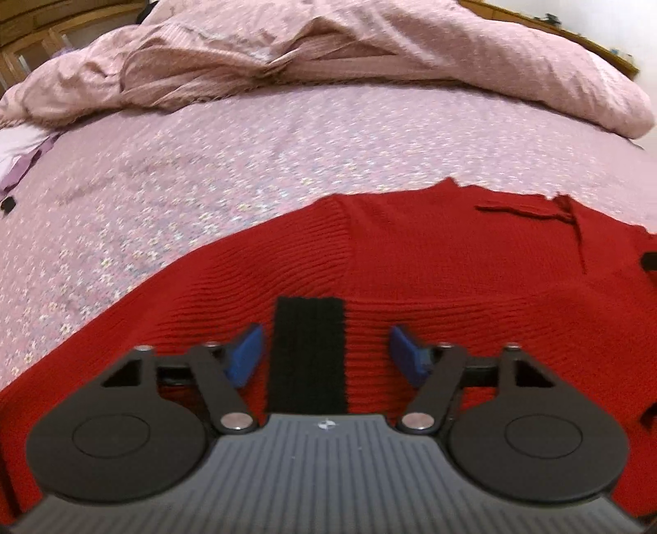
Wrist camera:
What depth does the camera see the red knit sweater near [452, 279] at, in cm? Answer in JSON. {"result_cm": 18.3}
How much distance separates the camera from the black cuff near [308, 353], in cm? Answer in JSON. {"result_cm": 14.0}
Compute the depth of the point at [423, 148] in camera coordinates. Answer in cm. Answer in JSON. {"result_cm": 33.3}
